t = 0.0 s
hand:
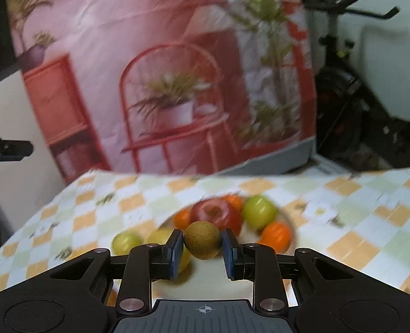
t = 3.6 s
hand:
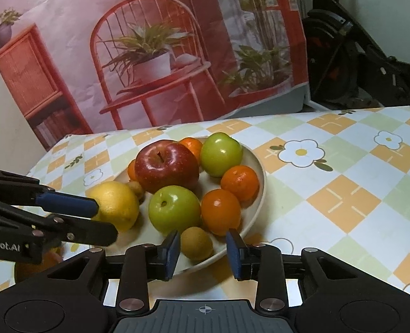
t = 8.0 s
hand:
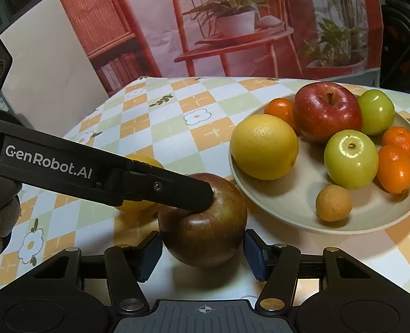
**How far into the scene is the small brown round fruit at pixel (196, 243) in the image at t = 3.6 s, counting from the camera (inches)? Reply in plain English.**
The distance between the lens and the small brown round fruit at pixel (196, 243) in the image at t = 3.6 s is 7.1in.

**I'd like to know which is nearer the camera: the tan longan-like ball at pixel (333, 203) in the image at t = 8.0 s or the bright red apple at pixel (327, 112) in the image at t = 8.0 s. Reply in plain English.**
Comparing how far the tan longan-like ball at pixel (333, 203) in the image at t = 8.0 s and the bright red apple at pixel (327, 112) in the image at t = 8.0 s are from the camera, the nearer is the tan longan-like ball.

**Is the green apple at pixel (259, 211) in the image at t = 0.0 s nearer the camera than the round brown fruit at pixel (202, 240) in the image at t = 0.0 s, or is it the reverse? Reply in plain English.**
Between the green apple at pixel (259, 211) in the image at t = 0.0 s and the round brown fruit at pixel (202, 240) in the image at t = 0.0 s, the one more in the foreground is the round brown fruit.

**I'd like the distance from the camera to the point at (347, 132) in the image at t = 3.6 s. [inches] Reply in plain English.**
The distance between the lens and the point at (347, 132) in the image at t = 3.6 s is 11.0in.

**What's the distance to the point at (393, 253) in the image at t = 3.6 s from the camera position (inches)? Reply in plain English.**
Along the camera's viewing axis, the point at (393, 253) in the image at t = 3.6 s is 5.5in out.

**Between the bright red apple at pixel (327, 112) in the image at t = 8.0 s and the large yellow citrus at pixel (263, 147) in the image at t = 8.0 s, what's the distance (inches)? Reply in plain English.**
The bright red apple at pixel (327, 112) in the image at t = 8.0 s and the large yellow citrus at pixel (263, 147) in the image at t = 8.0 s sit about 2.7in from each other.

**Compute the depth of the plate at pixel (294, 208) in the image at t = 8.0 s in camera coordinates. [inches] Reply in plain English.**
In camera coordinates, the plate at pixel (294, 208) in the image at t = 8.0 s has a depth of 7.2in.

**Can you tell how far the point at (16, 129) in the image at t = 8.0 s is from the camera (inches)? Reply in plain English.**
In camera coordinates, the point at (16, 129) in the image at t = 8.0 s has a depth of 2.4in.

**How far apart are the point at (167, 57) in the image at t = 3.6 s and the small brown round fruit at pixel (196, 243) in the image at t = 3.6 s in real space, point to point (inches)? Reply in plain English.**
Measured point to point, the point at (167, 57) in the image at t = 3.6 s and the small brown round fruit at pixel (196, 243) in the image at t = 3.6 s are 32.0in apart.

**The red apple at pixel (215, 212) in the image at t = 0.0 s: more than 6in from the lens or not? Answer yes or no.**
yes

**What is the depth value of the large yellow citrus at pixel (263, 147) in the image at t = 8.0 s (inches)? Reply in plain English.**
The range from the camera to the large yellow citrus at pixel (263, 147) in the image at t = 8.0 s is 7.3in.

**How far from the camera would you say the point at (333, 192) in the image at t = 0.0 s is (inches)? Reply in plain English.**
From the lens, the point at (333, 192) in the image at t = 0.0 s is about 14.2in away.

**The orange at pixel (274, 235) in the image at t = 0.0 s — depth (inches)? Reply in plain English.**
The orange at pixel (274, 235) in the image at t = 0.0 s has a depth from the camera of 10.7in.

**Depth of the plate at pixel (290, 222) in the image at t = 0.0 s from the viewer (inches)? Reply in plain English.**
The distance from the camera to the plate at pixel (290, 222) in the image at t = 0.0 s is 11.4in.

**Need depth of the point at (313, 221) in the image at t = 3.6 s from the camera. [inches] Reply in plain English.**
From the lens, the point at (313, 221) in the image at t = 3.6 s is about 7.7in away.

